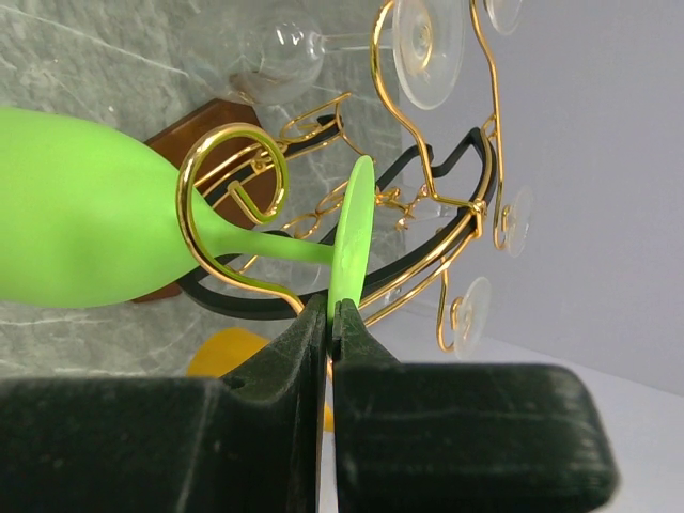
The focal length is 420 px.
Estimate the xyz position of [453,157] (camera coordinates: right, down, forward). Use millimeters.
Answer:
(81, -75, 327)

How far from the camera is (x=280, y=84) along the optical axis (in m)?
0.260

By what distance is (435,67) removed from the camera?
21.8 centimetres

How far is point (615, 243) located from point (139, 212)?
1.953ft

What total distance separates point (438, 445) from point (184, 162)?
0.368 feet

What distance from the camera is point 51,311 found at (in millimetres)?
341

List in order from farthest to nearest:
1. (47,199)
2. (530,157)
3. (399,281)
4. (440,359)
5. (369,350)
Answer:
(440,359) → (530,157) → (399,281) → (47,199) → (369,350)

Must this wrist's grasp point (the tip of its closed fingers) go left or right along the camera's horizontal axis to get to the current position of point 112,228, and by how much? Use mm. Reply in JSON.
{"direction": "left", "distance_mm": 79}

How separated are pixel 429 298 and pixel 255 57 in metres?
0.605

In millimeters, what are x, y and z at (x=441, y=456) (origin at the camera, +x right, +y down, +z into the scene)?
(7, 14, 30)

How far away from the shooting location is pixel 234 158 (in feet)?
1.425

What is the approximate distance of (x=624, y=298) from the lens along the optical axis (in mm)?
575

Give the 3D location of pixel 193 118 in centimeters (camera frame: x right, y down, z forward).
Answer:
(-14.9, -12.9, 39.9)

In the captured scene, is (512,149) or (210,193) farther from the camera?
(512,149)

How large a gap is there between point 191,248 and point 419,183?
629 millimetres

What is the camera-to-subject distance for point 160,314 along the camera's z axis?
41.9cm

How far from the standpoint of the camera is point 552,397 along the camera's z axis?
33 millimetres

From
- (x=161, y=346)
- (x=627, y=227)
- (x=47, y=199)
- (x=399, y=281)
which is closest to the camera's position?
(x=47, y=199)

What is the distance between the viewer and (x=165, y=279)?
0.164 m

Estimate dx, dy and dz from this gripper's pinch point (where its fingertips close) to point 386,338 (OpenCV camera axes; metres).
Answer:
(0.067, 0.133, 0.595)

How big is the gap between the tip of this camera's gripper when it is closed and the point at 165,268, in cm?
6.9

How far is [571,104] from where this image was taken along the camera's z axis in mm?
534

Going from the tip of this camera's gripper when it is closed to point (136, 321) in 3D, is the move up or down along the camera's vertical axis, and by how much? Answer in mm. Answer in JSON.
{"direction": "down", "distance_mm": 48}

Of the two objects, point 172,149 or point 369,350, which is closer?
point 369,350

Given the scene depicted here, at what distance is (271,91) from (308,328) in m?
0.201

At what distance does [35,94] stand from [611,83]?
58.6cm

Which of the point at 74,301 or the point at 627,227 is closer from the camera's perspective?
the point at 74,301
